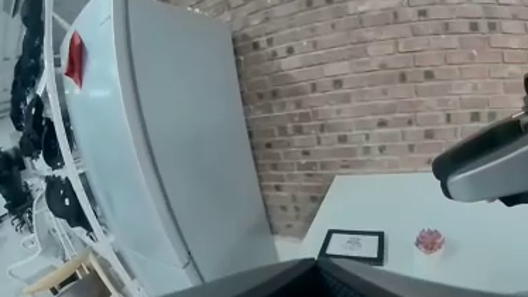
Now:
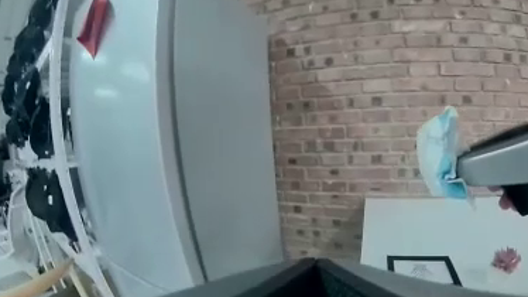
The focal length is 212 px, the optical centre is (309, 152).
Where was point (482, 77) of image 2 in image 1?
[444, 50]
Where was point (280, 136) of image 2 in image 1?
[254, 123]
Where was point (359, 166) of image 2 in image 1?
[327, 146]
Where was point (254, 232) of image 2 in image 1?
[236, 211]
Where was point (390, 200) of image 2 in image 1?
[357, 176]
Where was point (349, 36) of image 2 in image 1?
[306, 23]
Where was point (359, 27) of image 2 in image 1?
[315, 13]
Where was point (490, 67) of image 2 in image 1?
[454, 38]
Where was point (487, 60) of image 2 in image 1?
[450, 31]
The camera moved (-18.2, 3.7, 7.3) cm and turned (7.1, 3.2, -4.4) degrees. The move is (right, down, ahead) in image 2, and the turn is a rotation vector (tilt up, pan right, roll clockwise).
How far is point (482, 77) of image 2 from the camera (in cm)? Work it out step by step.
Match in image 1: (444, 50)
Lens distortion: too large to triangulate
Depth ≈ 67.4 cm
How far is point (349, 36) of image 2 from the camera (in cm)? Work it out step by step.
Match in image 1: (306, 23)
Lens distortion: too large to triangulate
Depth ≈ 78.8 cm
